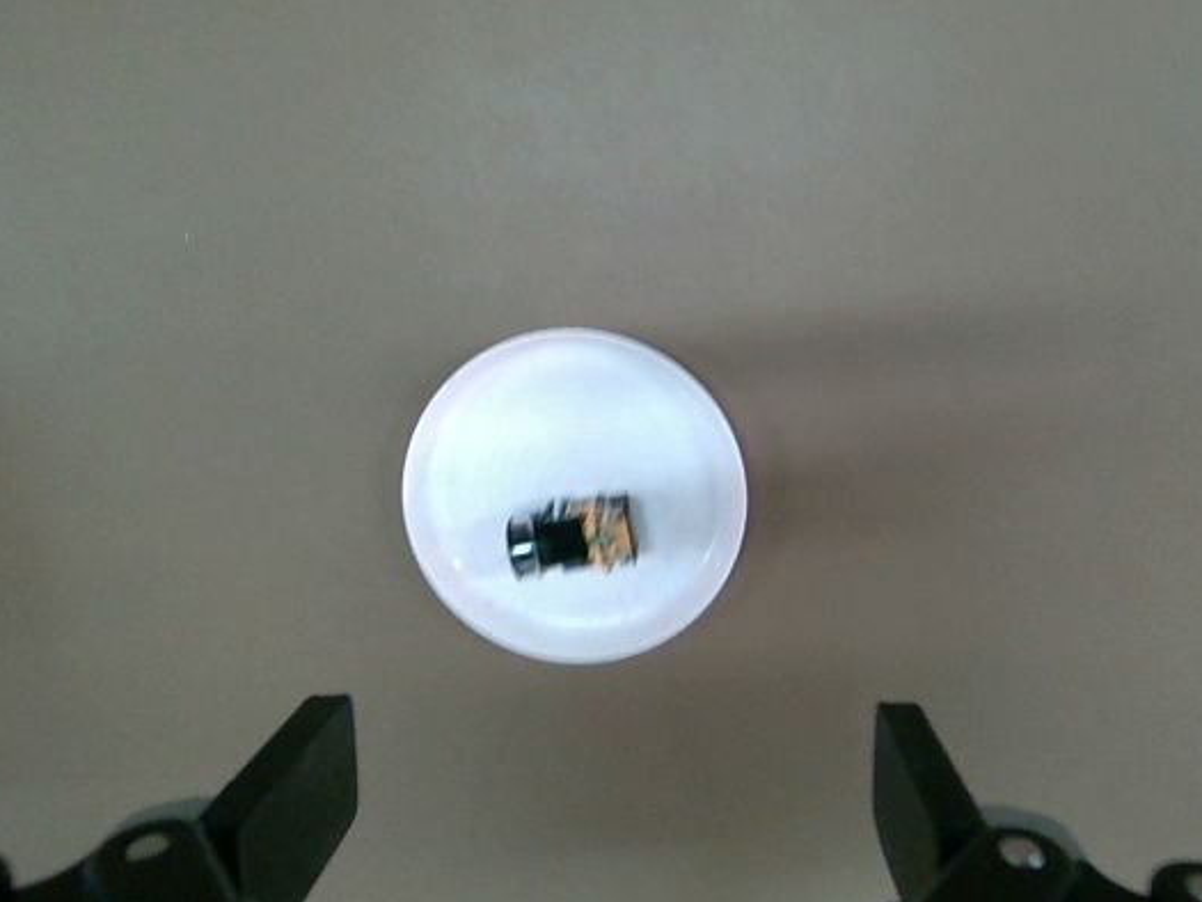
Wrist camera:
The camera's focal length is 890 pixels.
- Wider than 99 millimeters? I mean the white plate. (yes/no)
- Yes.
